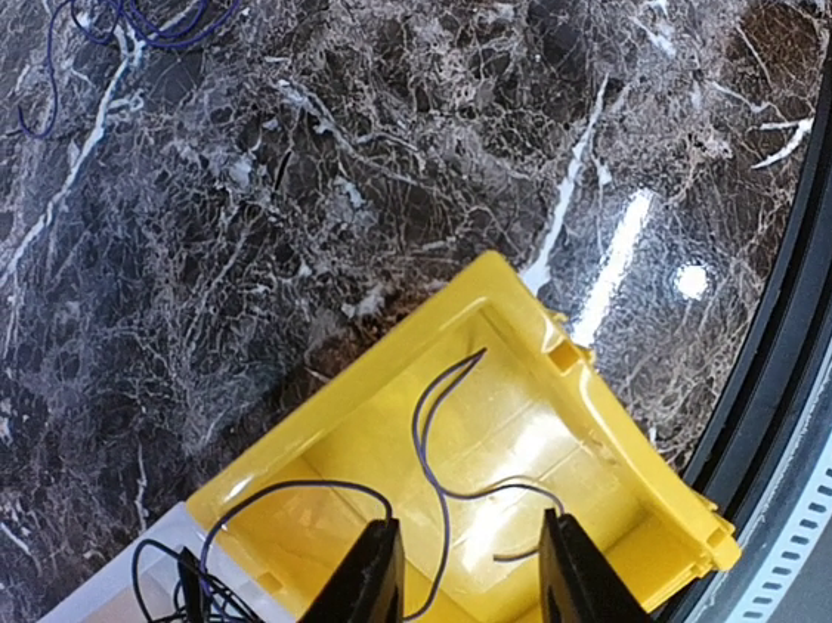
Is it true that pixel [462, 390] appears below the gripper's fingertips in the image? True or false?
false

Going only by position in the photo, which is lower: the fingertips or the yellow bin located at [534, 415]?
the fingertips

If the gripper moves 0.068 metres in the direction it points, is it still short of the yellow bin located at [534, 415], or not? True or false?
true

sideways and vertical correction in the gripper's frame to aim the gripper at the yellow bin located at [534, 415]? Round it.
0.03 metres right and 0.05 metres down

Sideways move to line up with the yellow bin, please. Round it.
0.03 metres right

